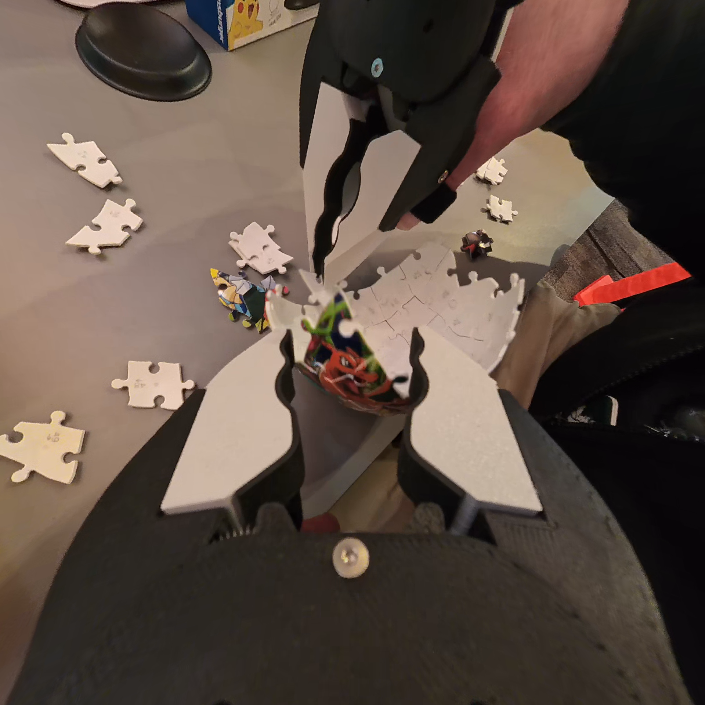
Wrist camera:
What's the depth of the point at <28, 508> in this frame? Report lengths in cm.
It's roughly 14.2 cm from the lens.
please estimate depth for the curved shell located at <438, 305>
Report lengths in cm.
The camera is 18.6 cm from the curved shell located at <438, 305>.
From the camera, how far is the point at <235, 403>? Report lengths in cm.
The camera is 8.5 cm from the point at <235, 403>.
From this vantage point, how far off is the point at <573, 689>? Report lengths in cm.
It's roughly 3.7 cm from the lens.
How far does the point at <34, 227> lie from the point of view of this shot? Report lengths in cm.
17.7 cm.
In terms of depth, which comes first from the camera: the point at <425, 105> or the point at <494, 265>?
It's the point at <425, 105>.
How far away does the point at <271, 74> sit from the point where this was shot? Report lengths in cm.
Roughly 27.1 cm.
